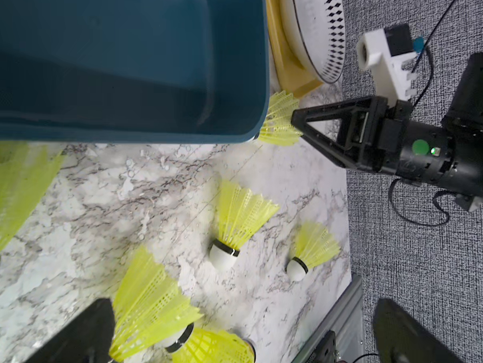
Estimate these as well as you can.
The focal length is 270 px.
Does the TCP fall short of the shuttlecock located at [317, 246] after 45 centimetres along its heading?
Nope
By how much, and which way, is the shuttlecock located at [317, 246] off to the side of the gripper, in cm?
10.9 centimetres to the right
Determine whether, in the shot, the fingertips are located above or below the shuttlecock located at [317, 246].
Below
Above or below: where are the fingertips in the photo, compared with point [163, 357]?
Above
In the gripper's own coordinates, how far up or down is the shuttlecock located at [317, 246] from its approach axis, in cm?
17.9 centimetres down
